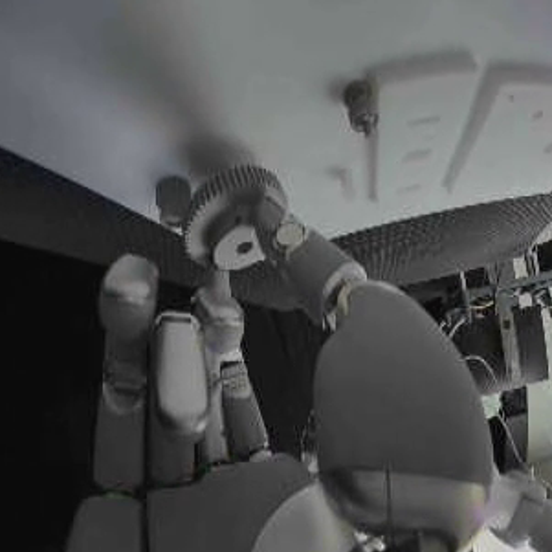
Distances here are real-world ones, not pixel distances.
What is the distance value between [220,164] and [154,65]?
6.5cm

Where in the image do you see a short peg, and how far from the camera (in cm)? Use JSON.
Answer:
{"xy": [360, 105], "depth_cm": 10.0}

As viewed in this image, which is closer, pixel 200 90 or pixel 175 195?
pixel 200 90

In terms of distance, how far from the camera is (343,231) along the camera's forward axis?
0.258 meters

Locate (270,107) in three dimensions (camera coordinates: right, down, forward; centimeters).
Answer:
(-0.2, -6.5, 11.0)

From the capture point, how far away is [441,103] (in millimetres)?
101

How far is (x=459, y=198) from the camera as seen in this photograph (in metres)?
0.200

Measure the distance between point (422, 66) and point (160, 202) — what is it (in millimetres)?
150

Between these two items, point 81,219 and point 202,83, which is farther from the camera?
point 81,219

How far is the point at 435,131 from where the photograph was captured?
0.393ft

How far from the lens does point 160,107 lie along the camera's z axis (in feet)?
0.319

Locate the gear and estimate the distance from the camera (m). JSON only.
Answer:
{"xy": [231, 219], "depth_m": 0.127}

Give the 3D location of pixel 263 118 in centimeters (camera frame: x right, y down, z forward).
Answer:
(-0.6, -6.3, 11.6)

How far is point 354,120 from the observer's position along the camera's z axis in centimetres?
10.2

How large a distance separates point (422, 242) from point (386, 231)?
0.092 m

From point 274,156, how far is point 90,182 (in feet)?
0.370

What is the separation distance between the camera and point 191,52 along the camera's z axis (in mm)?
79

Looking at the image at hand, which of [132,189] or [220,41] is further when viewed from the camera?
[132,189]

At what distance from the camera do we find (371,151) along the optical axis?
0.143m

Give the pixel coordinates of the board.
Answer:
[204, 24]
